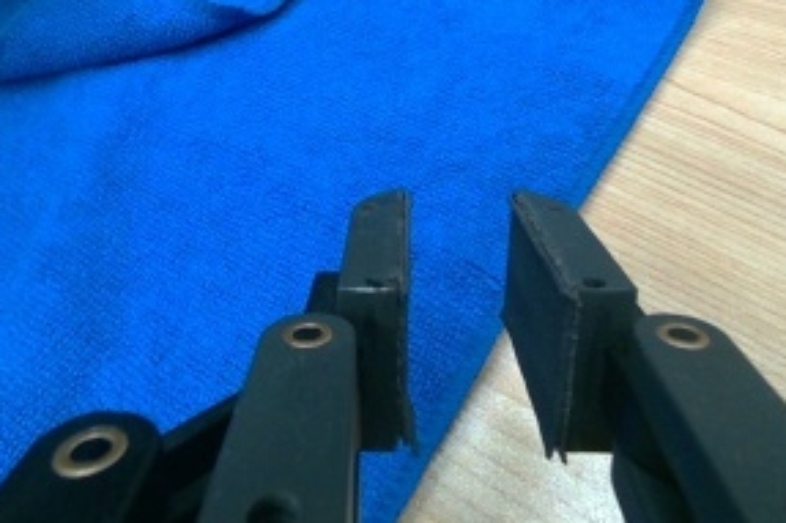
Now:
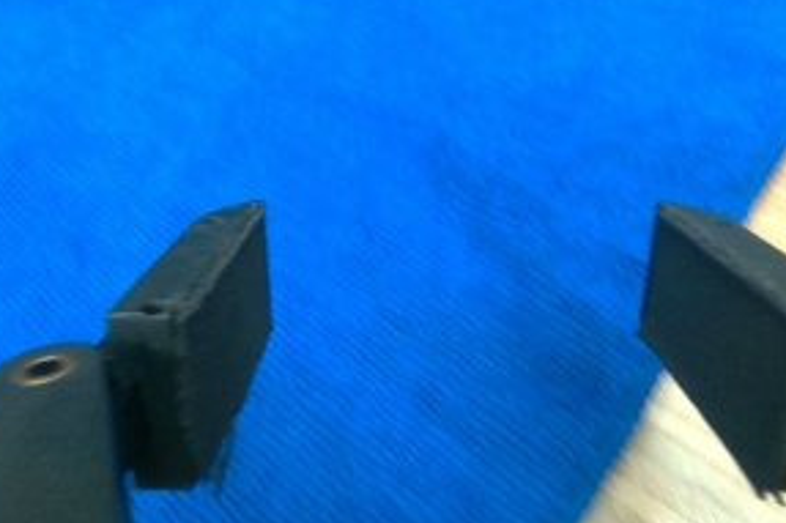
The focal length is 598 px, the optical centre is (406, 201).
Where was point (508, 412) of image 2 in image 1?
hidden
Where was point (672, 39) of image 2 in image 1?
[519, 62]
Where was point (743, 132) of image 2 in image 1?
[575, 144]
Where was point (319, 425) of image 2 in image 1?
hidden
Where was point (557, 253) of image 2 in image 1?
hidden
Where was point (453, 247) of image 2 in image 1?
hidden
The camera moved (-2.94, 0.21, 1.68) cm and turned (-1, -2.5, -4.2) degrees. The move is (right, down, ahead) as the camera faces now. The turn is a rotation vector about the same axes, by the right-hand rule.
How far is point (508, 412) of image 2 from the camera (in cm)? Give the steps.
Match in image 1: hidden, so can't triangulate
Depth by eye: about 12.2 cm
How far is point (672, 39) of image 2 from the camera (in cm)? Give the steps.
Match in image 1: (519, 62)
Lens distortion: small
Without the rotation = (519, 62) rotated by (1, 2.5, 4.2) degrees = (557, 59)
Shift in x = 557 - 672 = -115 px
Pixels from centre = 557 - 406 = 151 px
Depth = (focal length * move right - pixels from centre * move ahead) / shift = (598 * (-2.94) - 151 * 1.68) / (-115) = (-1758.12 - 253.68) / (-115) = -2011.8 / (-115) = 17.5 cm
